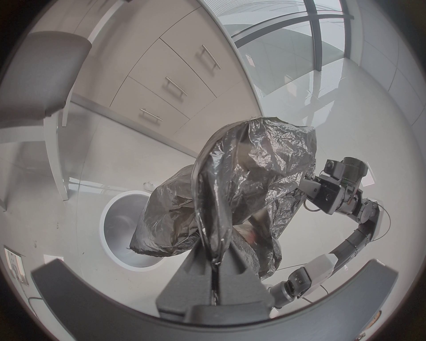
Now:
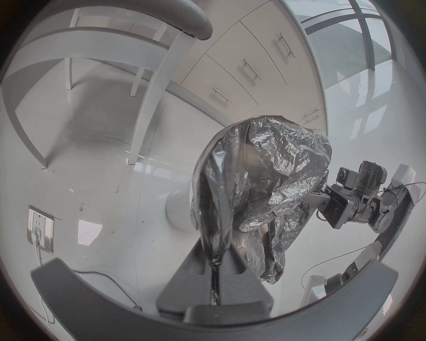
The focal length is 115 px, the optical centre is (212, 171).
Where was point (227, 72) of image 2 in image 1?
[152, 92]
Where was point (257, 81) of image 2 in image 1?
[184, 97]
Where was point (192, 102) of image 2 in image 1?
[125, 123]
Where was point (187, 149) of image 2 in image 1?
[117, 176]
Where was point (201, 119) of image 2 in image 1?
[135, 139]
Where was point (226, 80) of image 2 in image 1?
[152, 99]
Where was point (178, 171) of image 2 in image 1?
[108, 200]
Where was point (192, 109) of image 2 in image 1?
[125, 130]
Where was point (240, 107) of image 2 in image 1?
[172, 124]
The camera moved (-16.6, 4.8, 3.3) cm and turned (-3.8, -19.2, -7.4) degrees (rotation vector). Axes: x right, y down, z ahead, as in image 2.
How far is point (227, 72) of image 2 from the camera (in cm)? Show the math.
Match in image 1: (152, 92)
Lens distortion: too large to triangulate
Depth: about 48.9 cm
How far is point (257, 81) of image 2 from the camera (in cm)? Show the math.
Match in image 1: (184, 97)
Lens distortion: too large to triangulate
Depth: about 52.1 cm
